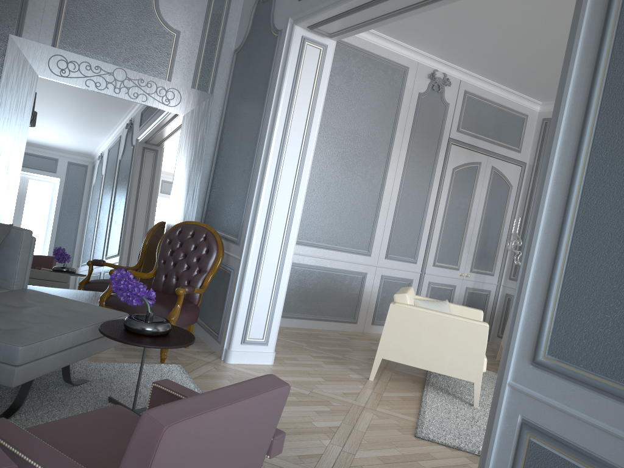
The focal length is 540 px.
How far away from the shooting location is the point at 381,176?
5.14 meters

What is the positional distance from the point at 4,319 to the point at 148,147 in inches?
76.9

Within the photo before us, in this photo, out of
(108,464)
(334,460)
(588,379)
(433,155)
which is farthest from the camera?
(433,155)

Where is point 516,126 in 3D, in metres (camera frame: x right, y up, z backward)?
(2.25, 1.08, -5.96)

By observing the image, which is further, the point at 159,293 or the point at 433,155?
the point at 433,155

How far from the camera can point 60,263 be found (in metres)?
3.65

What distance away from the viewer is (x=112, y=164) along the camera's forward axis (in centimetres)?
382

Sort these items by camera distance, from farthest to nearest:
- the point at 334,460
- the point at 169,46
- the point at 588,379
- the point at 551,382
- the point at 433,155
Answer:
the point at 433,155
the point at 169,46
the point at 334,460
the point at 551,382
the point at 588,379

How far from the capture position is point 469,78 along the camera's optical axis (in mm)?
5517

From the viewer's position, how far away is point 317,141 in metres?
4.76

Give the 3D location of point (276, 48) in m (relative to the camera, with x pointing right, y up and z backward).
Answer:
(-0.23, 1.15, -3.53)

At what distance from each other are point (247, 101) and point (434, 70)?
2.28 meters

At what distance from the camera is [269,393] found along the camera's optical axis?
50.3 inches

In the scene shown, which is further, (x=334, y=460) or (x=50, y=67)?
(x=50, y=67)

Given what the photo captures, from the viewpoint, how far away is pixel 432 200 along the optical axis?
549cm

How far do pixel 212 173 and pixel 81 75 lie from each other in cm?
114

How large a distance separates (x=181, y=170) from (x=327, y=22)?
1.58 m

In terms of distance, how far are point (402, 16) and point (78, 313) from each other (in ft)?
7.39

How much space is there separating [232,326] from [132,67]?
2.00 metres

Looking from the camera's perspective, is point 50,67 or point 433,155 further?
point 433,155

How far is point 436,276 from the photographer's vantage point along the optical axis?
18.5 feet

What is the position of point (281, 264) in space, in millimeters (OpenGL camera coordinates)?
(-202, -260, -3547)

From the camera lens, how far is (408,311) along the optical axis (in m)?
3.68
